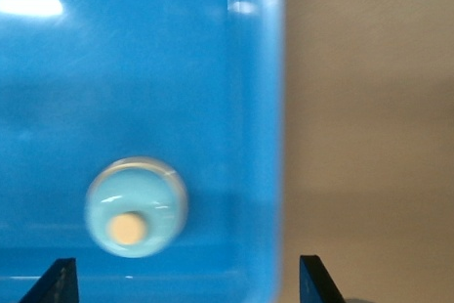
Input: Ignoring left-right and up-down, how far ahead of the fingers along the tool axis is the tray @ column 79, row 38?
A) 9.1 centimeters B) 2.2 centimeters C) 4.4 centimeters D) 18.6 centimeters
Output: A
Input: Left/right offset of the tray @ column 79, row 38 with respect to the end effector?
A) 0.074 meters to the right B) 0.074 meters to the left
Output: B
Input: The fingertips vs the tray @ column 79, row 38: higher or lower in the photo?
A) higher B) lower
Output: B
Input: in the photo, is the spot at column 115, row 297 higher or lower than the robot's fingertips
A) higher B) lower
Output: B
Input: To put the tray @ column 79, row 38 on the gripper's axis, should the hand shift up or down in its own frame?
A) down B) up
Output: B
